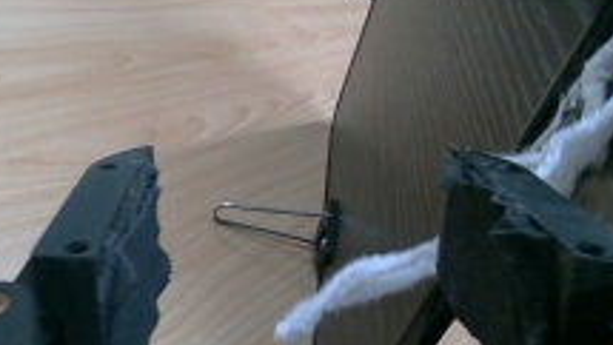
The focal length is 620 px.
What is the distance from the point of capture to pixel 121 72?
1.300 ft

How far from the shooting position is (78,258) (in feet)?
0.233

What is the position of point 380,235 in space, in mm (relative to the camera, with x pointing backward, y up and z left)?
(-280, -28, -32)

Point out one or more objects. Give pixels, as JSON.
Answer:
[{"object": "wire binder clip", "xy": [283, 223]}]

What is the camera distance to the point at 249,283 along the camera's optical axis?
34.1 cm

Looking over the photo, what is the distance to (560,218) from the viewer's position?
8.3 cm

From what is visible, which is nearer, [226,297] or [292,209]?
[226,297]

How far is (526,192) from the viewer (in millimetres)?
91

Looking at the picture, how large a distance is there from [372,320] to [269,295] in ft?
0.386

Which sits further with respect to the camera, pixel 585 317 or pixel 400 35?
pixel 400 35

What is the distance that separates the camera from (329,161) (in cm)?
45.7

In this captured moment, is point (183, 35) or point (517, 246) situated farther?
point (183, 35)

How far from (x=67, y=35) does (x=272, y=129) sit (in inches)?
6.09

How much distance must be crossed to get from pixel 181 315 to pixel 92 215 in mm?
232

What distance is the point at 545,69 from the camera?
16.7cm

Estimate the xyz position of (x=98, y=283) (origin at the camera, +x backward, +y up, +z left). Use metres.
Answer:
(-0.072, -0.013, 0.025)

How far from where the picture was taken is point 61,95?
351mm

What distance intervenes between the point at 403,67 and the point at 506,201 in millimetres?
232
